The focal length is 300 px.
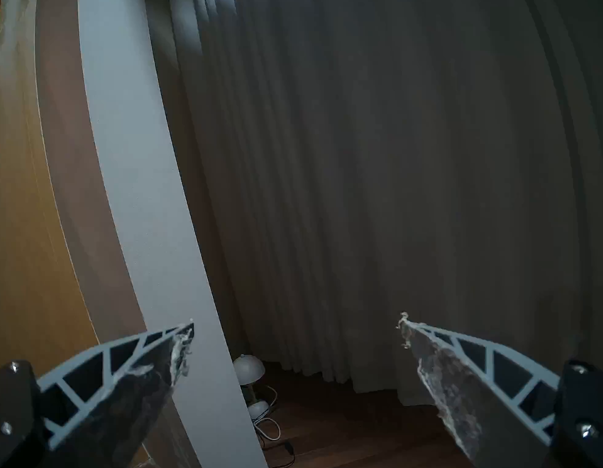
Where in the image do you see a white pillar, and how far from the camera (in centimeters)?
(155,240), 72.8 centimeters

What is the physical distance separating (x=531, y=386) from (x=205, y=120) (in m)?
1.926

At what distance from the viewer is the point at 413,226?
107.8 centimetres

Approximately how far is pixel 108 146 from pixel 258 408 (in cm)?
130.1

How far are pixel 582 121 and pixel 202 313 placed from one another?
1.214 meters

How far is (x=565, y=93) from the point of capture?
718 millimetres

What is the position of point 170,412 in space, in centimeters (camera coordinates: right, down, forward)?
(-35.8, 48.3, 73.9)

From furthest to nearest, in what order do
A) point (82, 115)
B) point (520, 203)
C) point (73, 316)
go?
1. point (73, 316)
2. point (520, 203)
3. point (82, 115)

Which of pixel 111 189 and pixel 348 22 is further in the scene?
pixel 348 22

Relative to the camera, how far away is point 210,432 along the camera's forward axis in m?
0.764

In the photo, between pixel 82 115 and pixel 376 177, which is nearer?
pixel 82 115

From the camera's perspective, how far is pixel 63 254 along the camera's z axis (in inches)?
40.80

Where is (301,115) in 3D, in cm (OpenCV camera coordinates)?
(0.1, -53.0, 131.3)

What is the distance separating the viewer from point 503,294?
3.091 ft

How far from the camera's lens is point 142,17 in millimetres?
750

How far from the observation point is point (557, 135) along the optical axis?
0.760 m

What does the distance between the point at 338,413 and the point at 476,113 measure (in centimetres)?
131.9

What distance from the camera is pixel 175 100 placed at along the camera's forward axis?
69.69 inches
